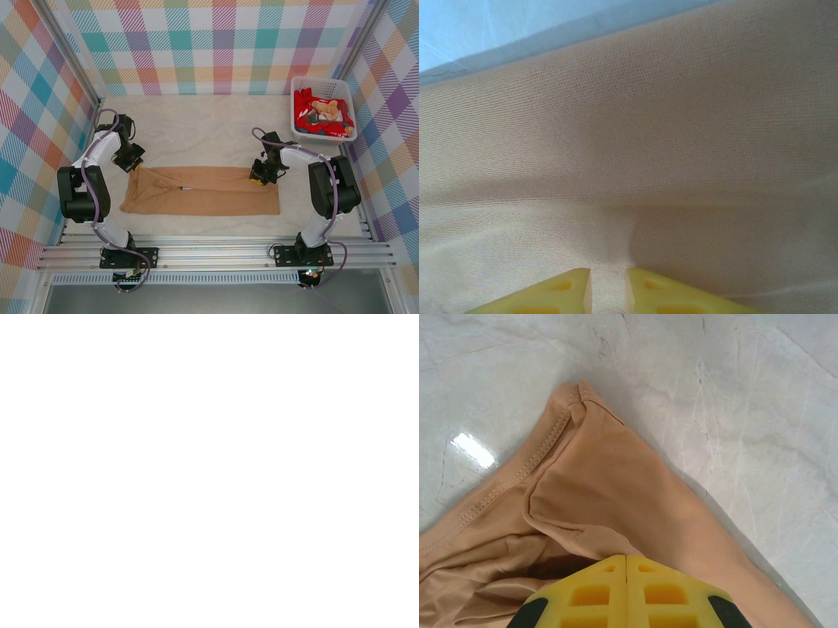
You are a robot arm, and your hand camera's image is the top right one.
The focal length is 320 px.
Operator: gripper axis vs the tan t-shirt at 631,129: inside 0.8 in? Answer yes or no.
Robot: no
